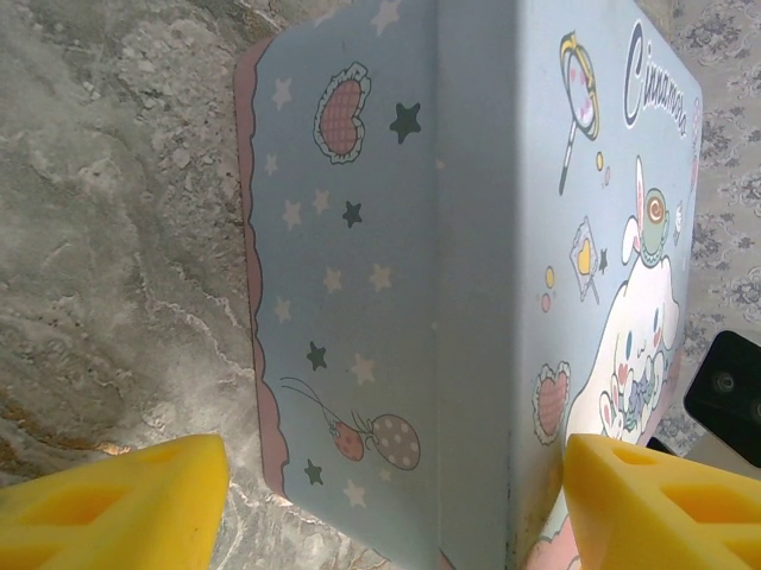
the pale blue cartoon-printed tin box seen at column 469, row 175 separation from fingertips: 5.7 centimeters
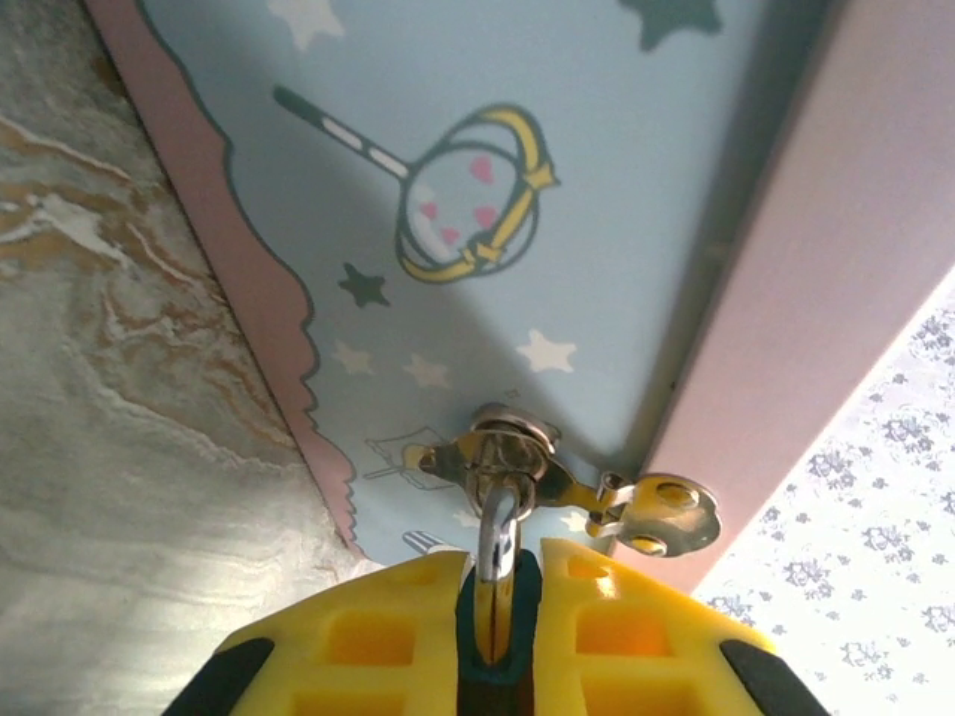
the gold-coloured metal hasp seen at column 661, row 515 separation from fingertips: 2.9 centimeters
